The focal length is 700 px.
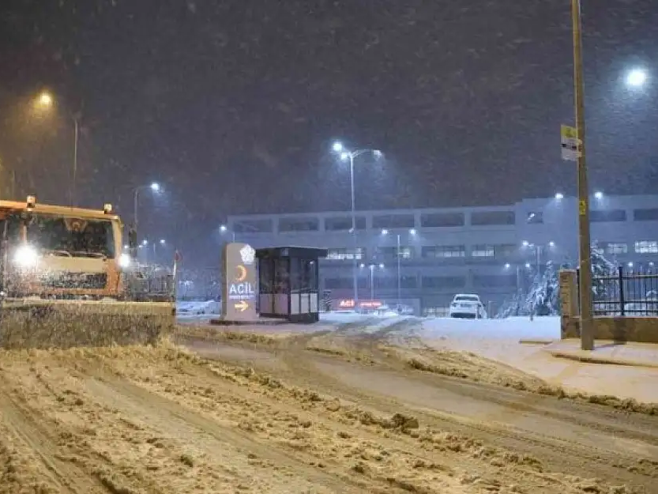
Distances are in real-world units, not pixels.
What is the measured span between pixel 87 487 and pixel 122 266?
37.0 ft

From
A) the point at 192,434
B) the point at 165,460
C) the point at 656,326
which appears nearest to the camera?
the point at 165,460

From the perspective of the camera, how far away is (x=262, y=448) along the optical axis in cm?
676

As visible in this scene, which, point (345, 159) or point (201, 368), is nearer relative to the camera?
point (201, 368)

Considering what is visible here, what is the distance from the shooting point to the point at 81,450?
651cm

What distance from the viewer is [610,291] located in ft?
66.3

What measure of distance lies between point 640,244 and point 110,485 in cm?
7428

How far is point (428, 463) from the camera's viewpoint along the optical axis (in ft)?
20.7

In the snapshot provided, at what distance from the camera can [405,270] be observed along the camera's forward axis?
77.5 m

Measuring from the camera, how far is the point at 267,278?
2942 cm

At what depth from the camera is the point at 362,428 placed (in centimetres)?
777

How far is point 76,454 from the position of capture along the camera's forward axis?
638 cm

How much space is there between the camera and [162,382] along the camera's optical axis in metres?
10.8

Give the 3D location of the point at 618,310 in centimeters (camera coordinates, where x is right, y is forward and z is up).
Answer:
(739, 1807, -162)

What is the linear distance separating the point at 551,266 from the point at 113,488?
40.0 metres

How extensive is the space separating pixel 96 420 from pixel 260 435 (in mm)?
1981

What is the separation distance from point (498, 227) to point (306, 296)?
175 feet

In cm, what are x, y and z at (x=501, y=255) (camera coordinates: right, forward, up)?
(1889, 7687, -96)

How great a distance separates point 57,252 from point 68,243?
0.37 metres

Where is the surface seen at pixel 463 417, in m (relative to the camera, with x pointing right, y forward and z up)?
(1.64, 8.60, -2.09)

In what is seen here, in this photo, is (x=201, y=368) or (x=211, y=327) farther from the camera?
(x=211, y=327)

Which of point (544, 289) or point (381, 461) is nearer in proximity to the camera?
point (381, 461)

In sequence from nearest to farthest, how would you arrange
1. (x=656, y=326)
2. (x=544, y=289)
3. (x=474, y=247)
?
(x=656, y=326) < (x=544, y=289) < (x=474, y=247)
